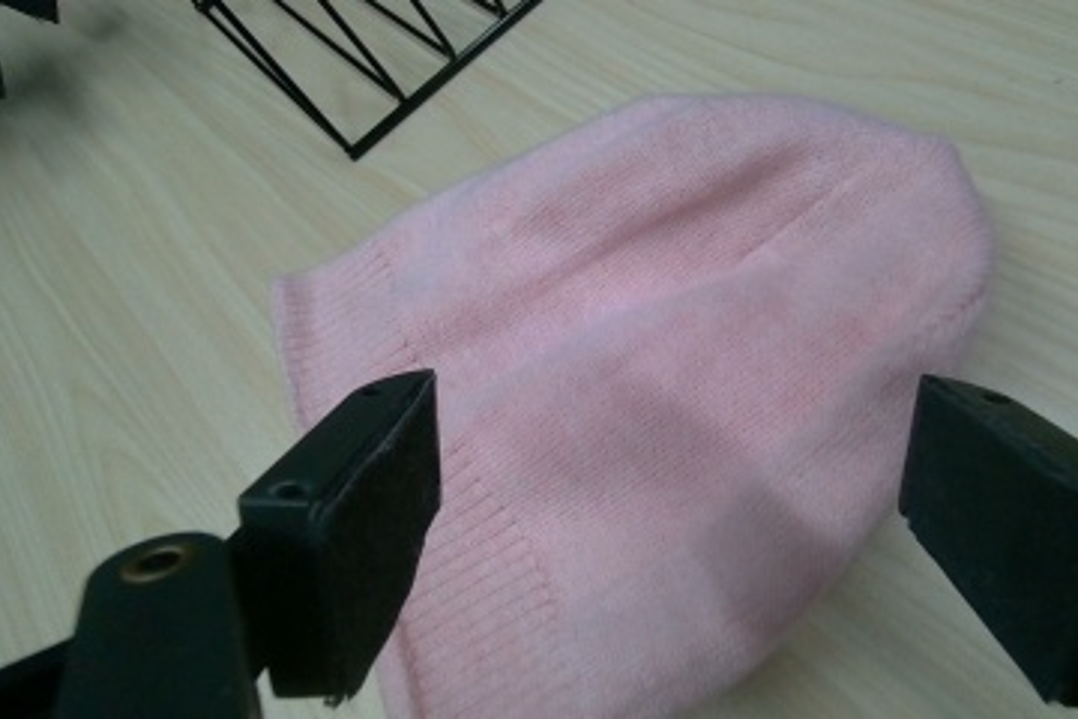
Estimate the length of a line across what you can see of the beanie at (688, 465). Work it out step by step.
Actual size ~ 15.8 cm
Edges: (587, 127), (749, 669)
Apparent size = sqrt((749 - 587)**2 + (669 - 127)**2) = 566 px
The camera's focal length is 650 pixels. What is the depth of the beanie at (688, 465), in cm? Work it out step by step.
Distance from the camera = focal length * actual size / apparent size = 650 * 15.8 / 566 = 18.1 cm
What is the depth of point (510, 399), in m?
0.187
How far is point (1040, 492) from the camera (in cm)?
7.2
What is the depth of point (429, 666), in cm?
16.8
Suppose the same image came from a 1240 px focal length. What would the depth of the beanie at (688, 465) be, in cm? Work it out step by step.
Distance from the camera = focal length * actual size / apparent size = 1240 * 15.8 / 566 = 34.6 cm
